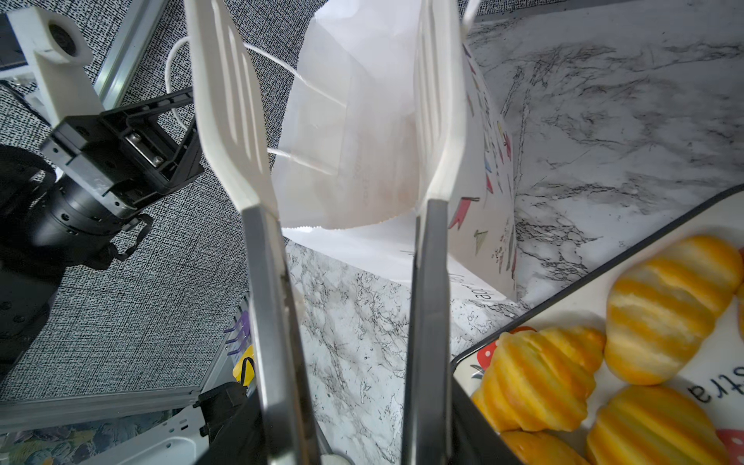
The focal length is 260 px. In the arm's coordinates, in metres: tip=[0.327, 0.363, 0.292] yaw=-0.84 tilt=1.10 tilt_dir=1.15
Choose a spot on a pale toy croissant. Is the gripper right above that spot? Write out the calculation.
Pale toy croissant: pixel (538, 383)
Where the gripper would land: (505, 368)
Offset right in the picture ≈ 0.025 m
Offset up in the picture ≈ -0.011 m
Picture right, in the arm's axes = (cos(yaw), sin(yaw)) = (cos(-0.84), sin(-0.84)) = (0.667, -0.745)
Picture up, in the arm's axes = (-sin(yaw), cos(yaw)) = (0.745, 0.667)
Move = offset right × picture right + offset up × picture up = 0.025 × (0.667, -0.745) + (-0.011) × (0.745, 0.667) = (0.008, -0.026) m
New position = tip + move = (0.327, 0.363) + (0.008, -0.026) = (0.335, 0.337) m
Length of the move = √(0.008² + (-0.026)²) = 0.027 m
Lined up (within 0.02 m)? 0.027 ≥ 0.02, so no
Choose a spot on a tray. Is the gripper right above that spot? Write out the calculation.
Tray: pixel (577, 305)
Where the gripper would land: (505, 368)
Offset right in the picture ≈ 0.072 m
Offset up in the picture ≈ 0.051 m
Picture right, in the arm's axes = (cos(yaw), sin(yaw)) = (cos(-0.84), sin(-0.84)) = (0.667, -0.745)
Picture up, in the arm's axes = (-sin(yaw), cos(yaw)) = (0.745, 0.667)
Move = offset right × picture right + offset up × picture up = 0.072 × (0.667, -0.745) + 0.051 × (0.745, 0.667) = (0.086, -0.020) m
New position = tip + move = (0.327, 0.363) + (0.086, -0.020) = (0.413, 0.343) m
Length of the move = √(0.086² + (-0.020)²) = 0.088 m
Lined up (within 0.02 m)? 0.088 ≥ 0.02, so no
